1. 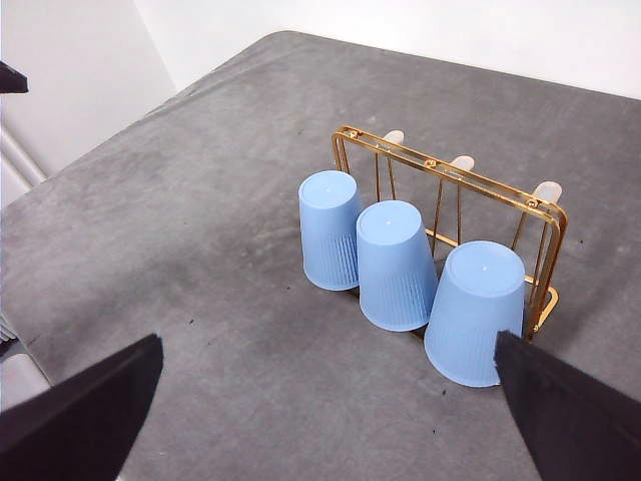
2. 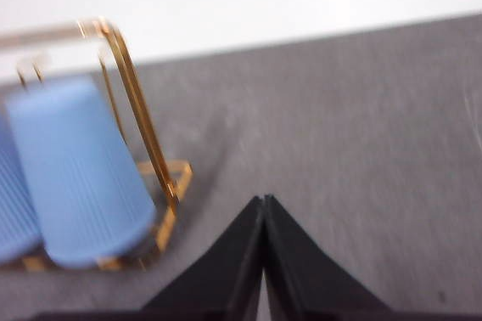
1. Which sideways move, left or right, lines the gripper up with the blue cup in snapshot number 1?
Right.
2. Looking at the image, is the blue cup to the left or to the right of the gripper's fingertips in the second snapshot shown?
Left.
